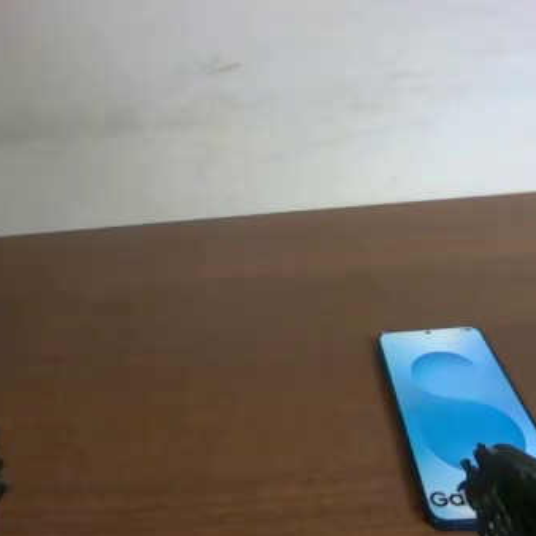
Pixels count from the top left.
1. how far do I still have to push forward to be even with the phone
Approximately 19.0 centimeters
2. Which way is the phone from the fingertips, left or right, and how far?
Right: 13.5 centimeters
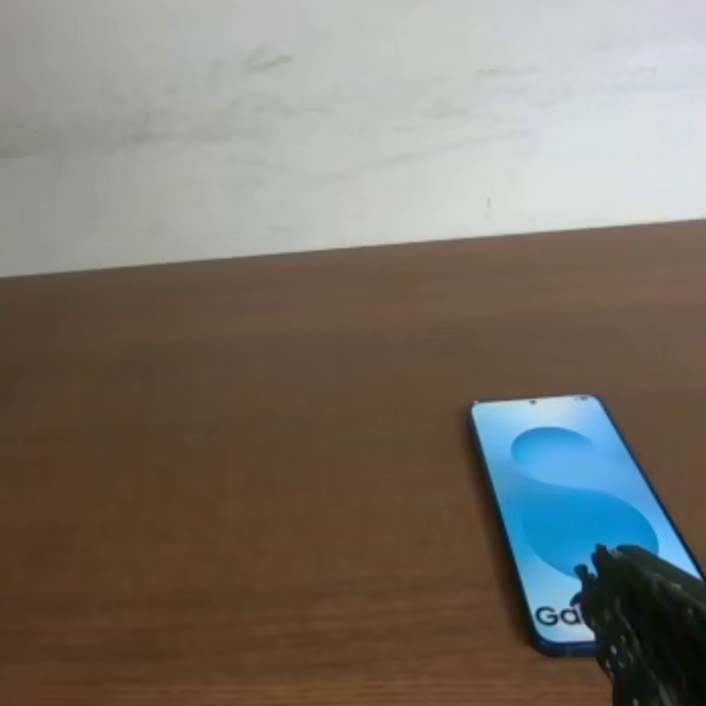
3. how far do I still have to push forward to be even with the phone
Approximately 17.8 centimeters
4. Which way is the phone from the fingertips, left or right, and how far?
Right: 13.4 centimeters
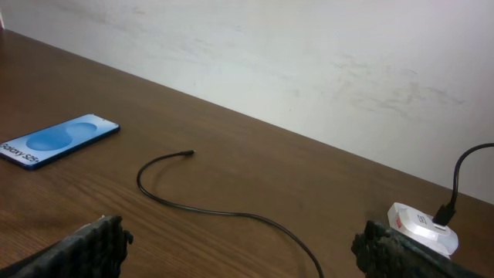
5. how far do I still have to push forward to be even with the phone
Approximately 24.1 centimeters
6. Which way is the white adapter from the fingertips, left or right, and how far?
Right: 21.9 centimeters
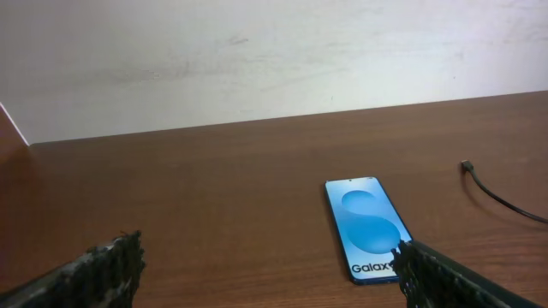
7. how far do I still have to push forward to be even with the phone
Approximately 17.3 centimeters
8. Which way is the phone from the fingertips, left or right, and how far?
Right: 11.0 centimeters
